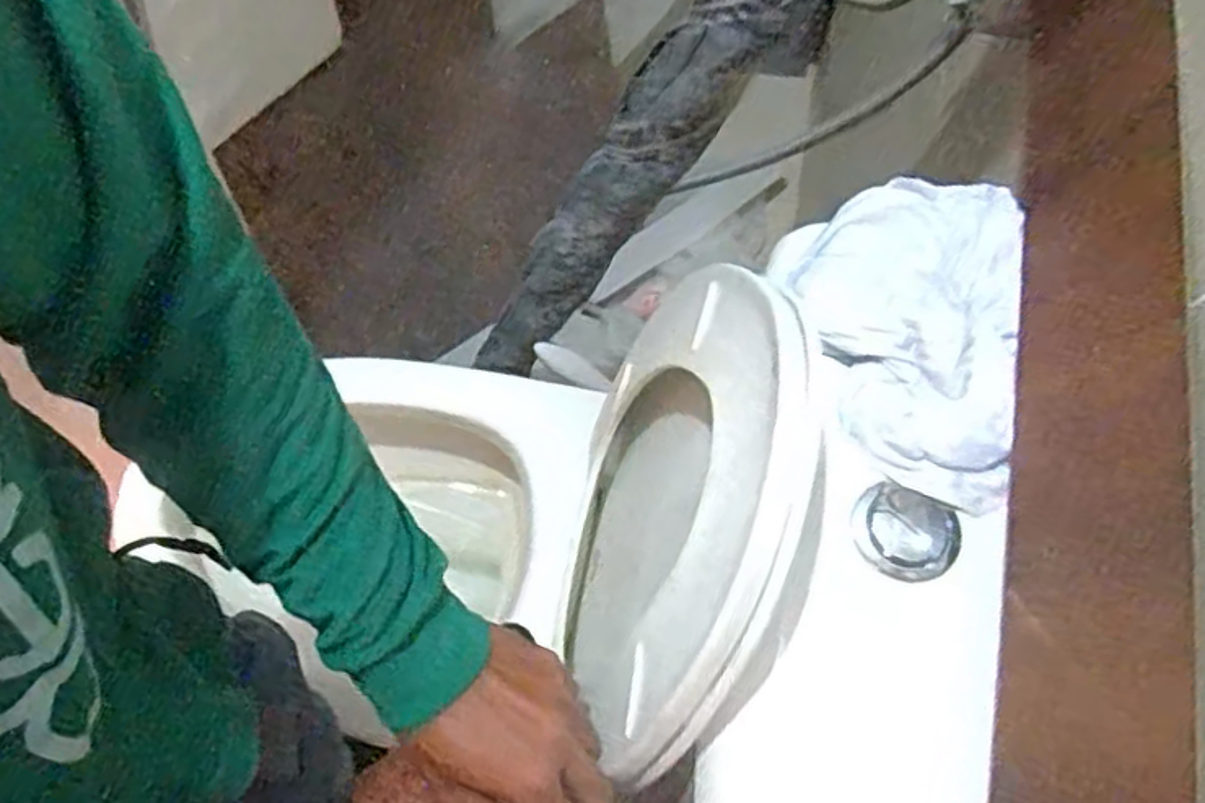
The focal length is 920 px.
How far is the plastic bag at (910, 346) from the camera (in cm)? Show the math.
Edges: (971, 185), (973, 517)
True size ~ 18.6 cm
Size in the image = sqrt((973 - 971)**2 + (517 - 185)**2) = 332 px
Depth = focal length * true size / size in the image = 920 * 18.6 / 332 = 51.5 cm
